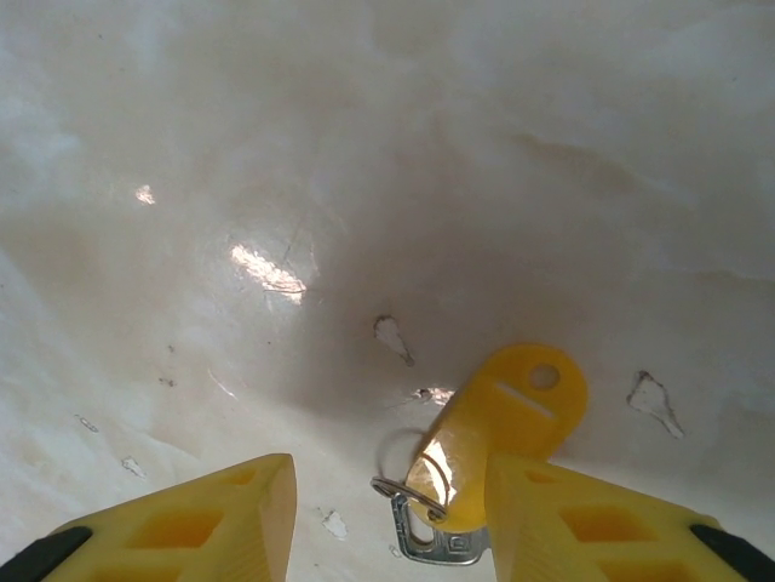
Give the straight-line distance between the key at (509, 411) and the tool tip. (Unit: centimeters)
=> about 2.7 centimeters
